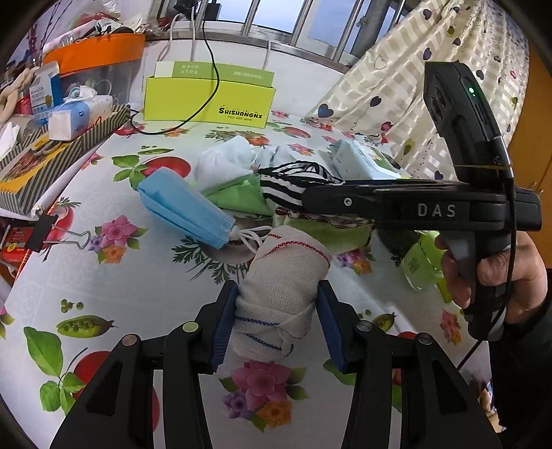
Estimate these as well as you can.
> In this photo, which way must the springy cloth located at [278, 289] travel vertically to reach the white cloth located at [225, 162]: up or down?
Up.
> Quick check: is the springy cloth located at [278, 289] less than 1.9 centimetres wide? Answer yes or no.
No.
> Thinking about the springy cloth located at [278, 289], would the white cloth located at [225, 162] need to go farther away from the camera or closer to the camera to end up in the same spot?
Closer.
